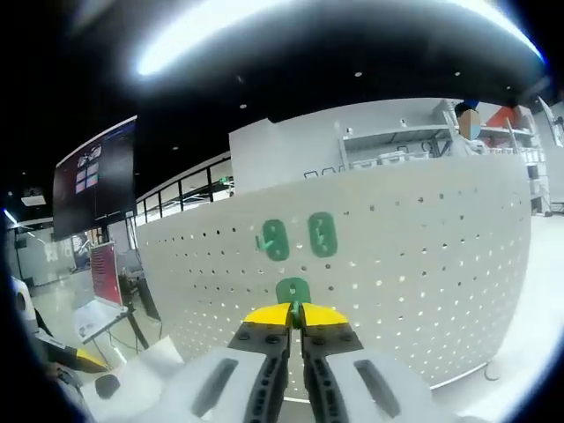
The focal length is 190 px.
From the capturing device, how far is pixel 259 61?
149.9 centimetres

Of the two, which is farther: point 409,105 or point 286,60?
point 409,105

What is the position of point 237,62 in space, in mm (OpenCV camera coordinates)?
(-606, -1682, 1443)

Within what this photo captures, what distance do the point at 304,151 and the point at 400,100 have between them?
5.940ft

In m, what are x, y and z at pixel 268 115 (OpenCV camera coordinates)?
(-0.390, -1.581, 2.613)

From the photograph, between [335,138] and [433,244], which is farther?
[335,138]

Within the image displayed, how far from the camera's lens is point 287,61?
5.092 ft

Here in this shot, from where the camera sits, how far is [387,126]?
7.435ft

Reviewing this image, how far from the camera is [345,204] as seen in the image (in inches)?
6.82

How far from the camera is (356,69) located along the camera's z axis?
168.8 centimetres

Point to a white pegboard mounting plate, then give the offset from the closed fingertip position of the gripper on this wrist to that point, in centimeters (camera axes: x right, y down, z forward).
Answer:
(423, 239), offset (11.8, -3.3, 2.4)

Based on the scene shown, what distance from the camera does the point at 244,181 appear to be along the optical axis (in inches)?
111.14

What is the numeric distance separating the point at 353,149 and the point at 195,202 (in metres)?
3.674

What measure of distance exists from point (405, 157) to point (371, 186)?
205.1 cm

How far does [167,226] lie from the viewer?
0.255m

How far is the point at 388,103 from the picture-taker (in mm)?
2213

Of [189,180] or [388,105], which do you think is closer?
[388,105]

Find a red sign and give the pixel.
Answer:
(106, 272)

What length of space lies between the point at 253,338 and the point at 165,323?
422mm
